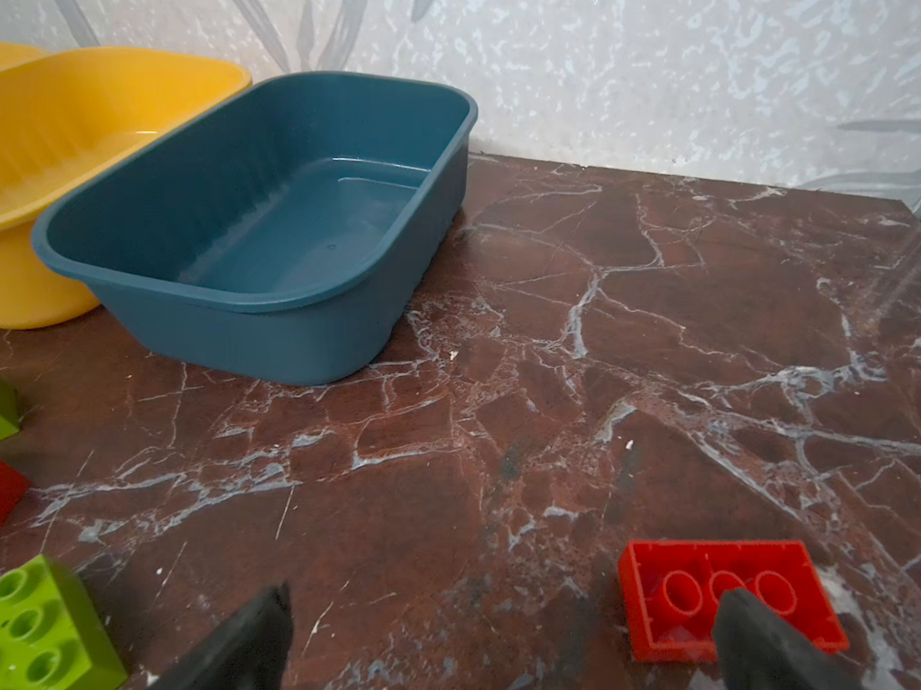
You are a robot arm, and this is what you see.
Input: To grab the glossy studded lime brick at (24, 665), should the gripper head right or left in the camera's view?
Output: Left
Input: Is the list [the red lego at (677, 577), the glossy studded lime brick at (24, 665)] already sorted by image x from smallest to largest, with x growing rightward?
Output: No
